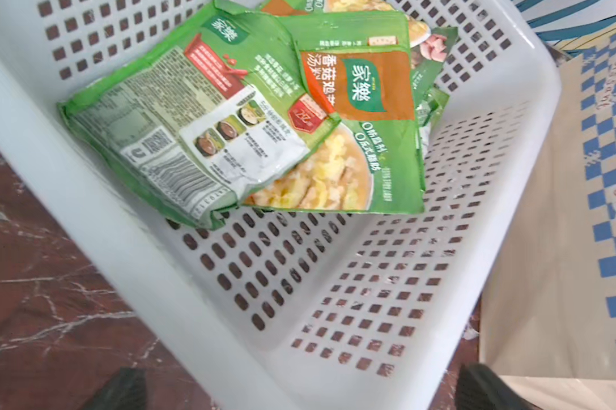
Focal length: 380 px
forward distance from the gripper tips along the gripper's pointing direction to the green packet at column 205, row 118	17.8 cm
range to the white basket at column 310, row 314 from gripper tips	15.2 cm
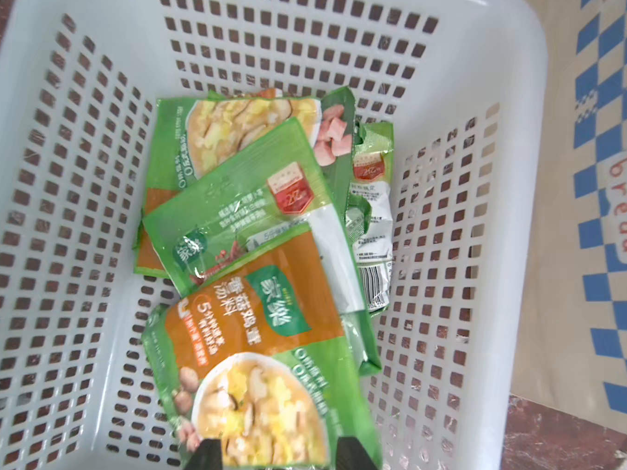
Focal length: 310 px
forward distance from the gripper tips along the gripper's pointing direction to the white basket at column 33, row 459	6.1 cm
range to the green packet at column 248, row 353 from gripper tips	10.2 cm
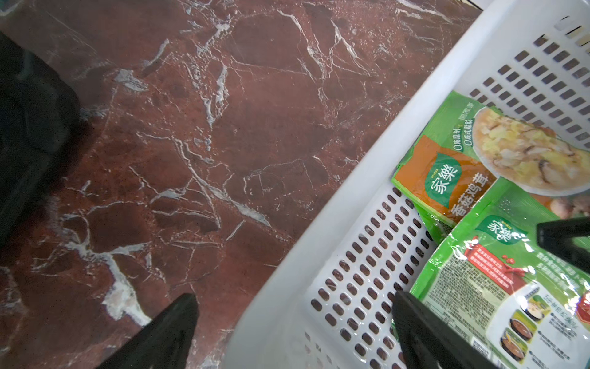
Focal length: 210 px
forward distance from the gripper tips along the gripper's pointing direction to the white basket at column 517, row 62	16.0 cm
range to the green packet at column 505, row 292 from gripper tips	18.8 cm
